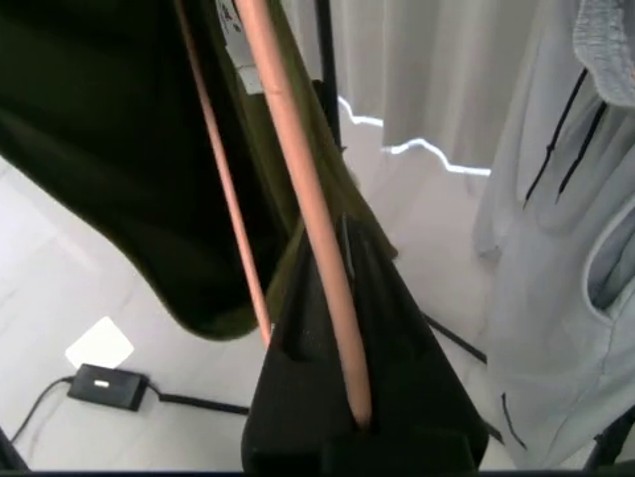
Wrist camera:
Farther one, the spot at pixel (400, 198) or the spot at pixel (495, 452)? The spot at pixel (400, 198)
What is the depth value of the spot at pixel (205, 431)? About 111 cm
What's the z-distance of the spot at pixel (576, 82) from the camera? About 42 cm
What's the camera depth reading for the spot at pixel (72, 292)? About 139 cm
